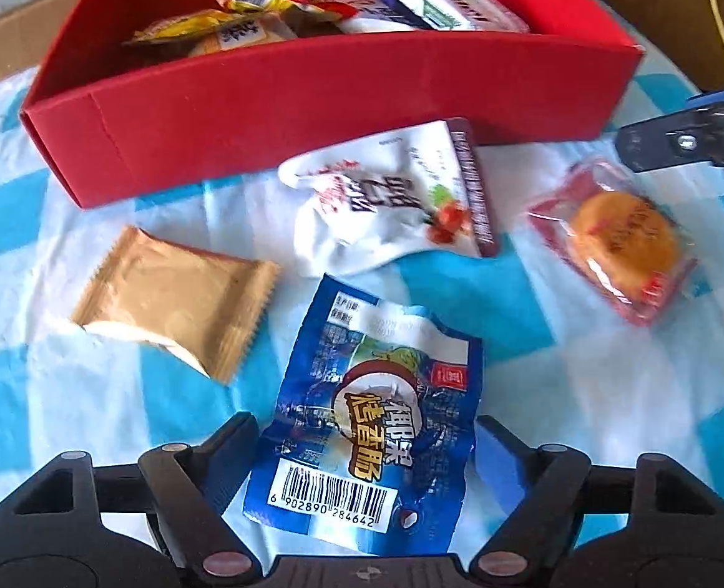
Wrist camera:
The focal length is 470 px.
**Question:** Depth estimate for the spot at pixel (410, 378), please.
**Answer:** 0.152 m

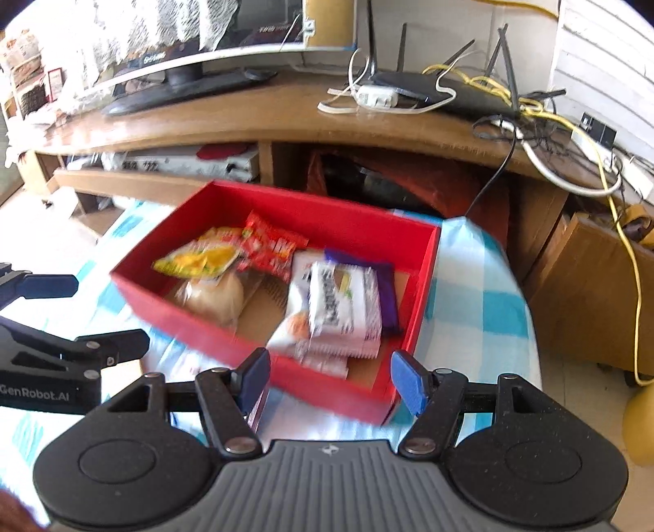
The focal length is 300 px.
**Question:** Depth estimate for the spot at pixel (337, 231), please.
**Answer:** 0.328 m

